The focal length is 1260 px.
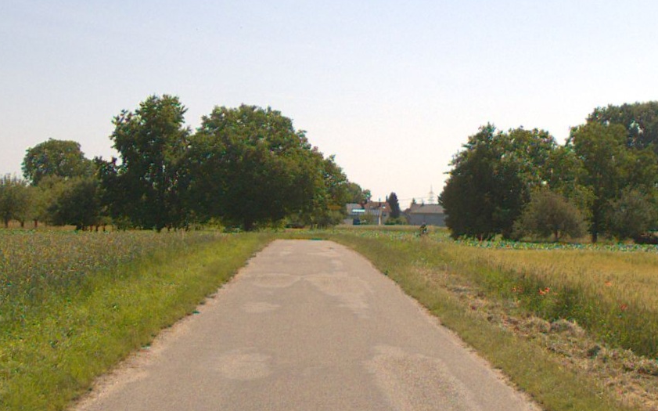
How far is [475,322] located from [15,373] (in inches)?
300

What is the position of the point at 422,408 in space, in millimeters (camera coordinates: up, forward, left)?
(-1562, 10237, -756)

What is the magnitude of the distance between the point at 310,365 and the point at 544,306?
6781 mm

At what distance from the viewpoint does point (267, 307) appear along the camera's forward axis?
2040 cm

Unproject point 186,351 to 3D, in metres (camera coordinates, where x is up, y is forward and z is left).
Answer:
(-1.56, 14.14, 1.60)

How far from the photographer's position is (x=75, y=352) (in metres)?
12.5

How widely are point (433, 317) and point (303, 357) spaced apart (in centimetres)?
636

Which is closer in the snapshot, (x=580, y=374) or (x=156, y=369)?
(x=580, y=374)

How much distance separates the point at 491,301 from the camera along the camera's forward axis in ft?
70.4

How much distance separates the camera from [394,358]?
13510 millimetres

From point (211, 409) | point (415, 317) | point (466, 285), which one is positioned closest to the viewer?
point (211, 409)

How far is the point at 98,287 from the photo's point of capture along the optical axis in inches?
785

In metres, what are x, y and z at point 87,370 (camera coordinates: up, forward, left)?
(-1.44, 11.49, 2.20)

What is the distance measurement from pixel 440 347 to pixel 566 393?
452 cm

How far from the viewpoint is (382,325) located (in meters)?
17.7

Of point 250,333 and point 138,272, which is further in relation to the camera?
point 138,272

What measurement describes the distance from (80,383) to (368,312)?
913cm

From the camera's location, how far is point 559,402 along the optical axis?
1018 cm

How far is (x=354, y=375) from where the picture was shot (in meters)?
12.1

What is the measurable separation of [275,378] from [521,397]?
2288 mm

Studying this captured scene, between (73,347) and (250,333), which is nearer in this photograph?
(73,347)

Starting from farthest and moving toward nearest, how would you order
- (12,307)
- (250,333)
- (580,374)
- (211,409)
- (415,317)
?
(415,317), (250,333), (12,307), (580,374), (211,409)

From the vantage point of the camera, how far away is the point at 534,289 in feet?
68.2
